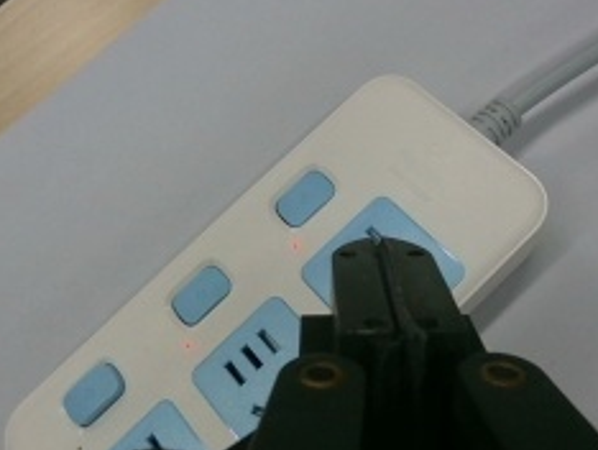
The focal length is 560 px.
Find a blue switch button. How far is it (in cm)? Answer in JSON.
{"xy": [95, 389], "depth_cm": 15.9}
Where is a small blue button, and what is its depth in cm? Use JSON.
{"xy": [310, 193], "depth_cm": 16.8}
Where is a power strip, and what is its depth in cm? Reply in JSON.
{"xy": [394, 172], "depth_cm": 16.4}
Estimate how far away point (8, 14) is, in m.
0.301
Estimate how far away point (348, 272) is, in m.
0.105
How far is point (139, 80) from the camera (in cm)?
23.6
